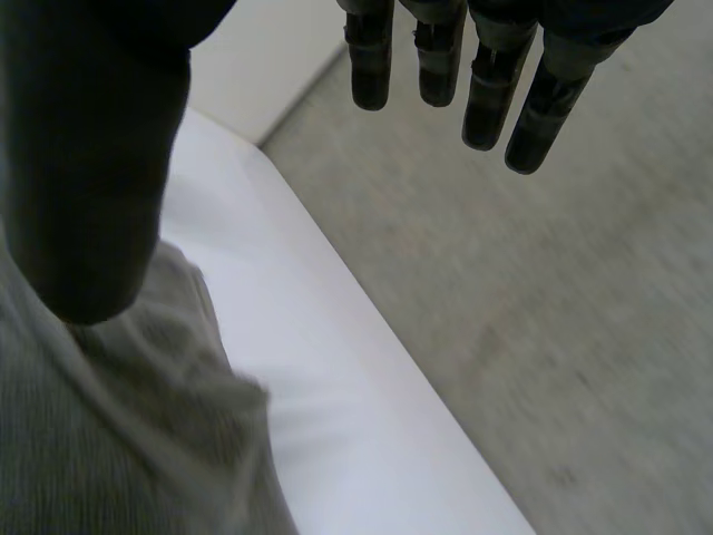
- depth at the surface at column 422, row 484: 44.9 centimetres
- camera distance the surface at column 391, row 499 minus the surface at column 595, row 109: -20.1 centimetres
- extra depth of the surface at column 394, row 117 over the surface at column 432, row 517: 34.6 centimetres
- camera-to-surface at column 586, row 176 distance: 59.0 centimetres
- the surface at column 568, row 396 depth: 55.2 centimetres
